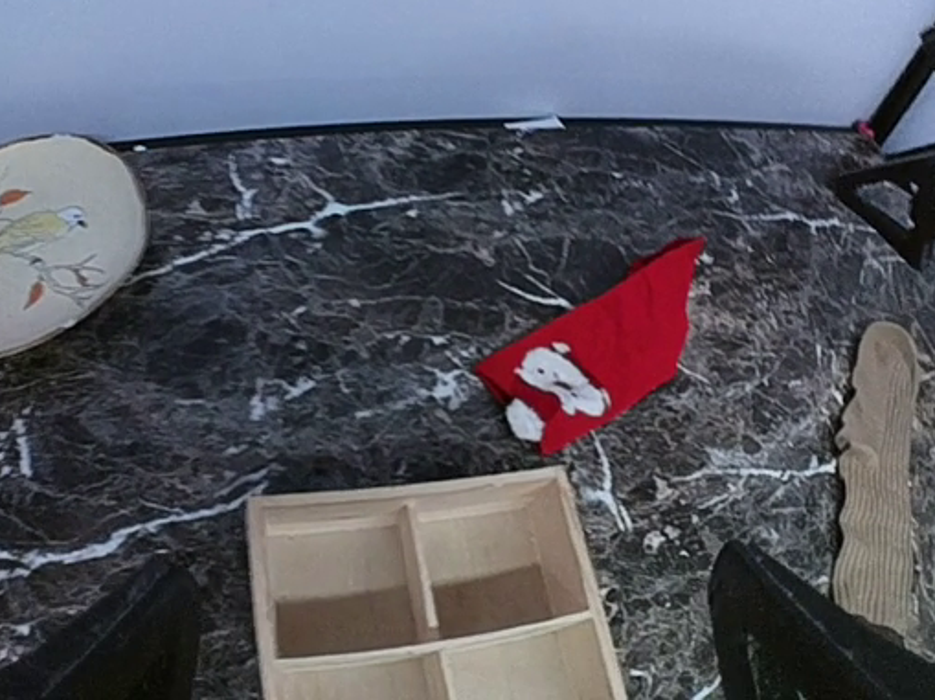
### Sweeping left in the camera image, does the gripper travel toward or away from the tan sock at (x=875, y=561)?
[1] toward
[2] away from
2

### Taking x to grow rightward, would the offset dx = x_object - x_centre for the tan sock at (x=875, y=561) be negative or positive?
[1] positive
[2] negative
1

